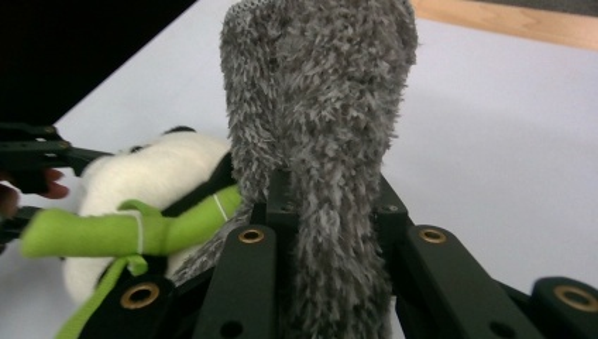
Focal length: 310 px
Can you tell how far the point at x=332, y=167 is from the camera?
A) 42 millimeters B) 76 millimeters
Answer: B
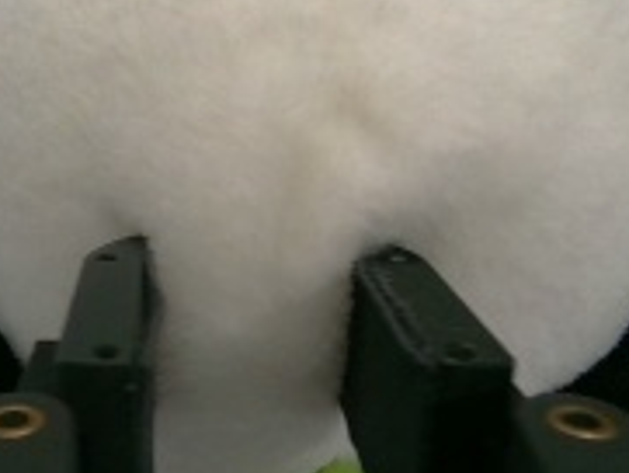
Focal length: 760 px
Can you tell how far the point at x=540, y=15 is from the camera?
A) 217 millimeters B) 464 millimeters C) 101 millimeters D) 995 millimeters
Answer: C
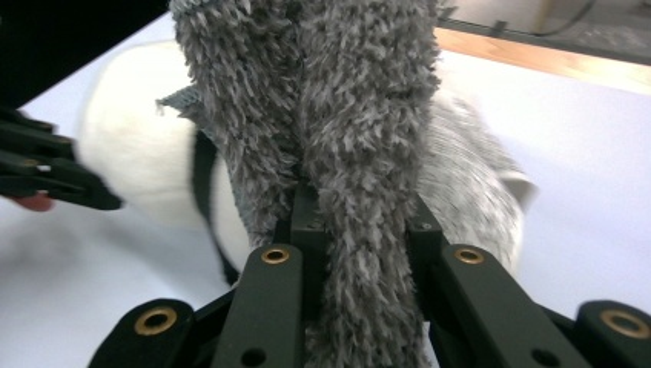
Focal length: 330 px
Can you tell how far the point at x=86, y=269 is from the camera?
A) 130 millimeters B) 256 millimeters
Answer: B
